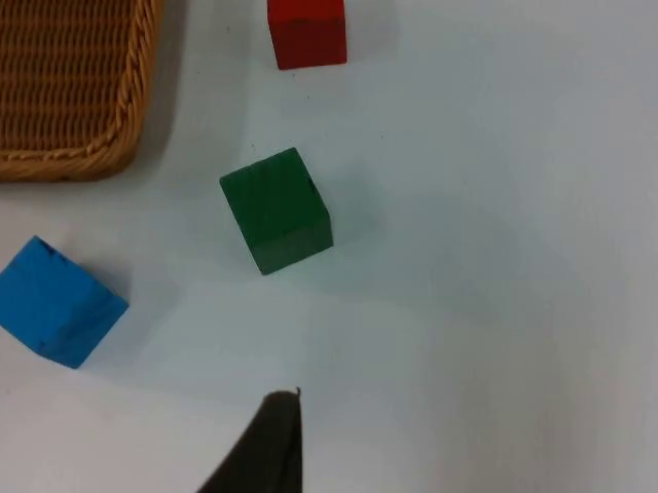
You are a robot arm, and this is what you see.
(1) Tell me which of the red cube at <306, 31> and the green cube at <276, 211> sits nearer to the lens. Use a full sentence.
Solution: Of the red cube at <306, 31> and the green cube at <276, 211>, the shallower in depth is the green cube.
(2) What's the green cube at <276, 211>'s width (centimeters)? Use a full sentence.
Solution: The true width of the green cube at <276, 211> is 5 cm.
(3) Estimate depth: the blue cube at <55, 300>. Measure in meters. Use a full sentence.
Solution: Relative to the camera, the blue cube at <55, 300> sits at a depth of 0.34 m.
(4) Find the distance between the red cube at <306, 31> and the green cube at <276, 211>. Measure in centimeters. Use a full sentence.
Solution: Measured in 3D, the distance from the red cube at <306, 31> to the green cube at <276, 211> is 13 cm.
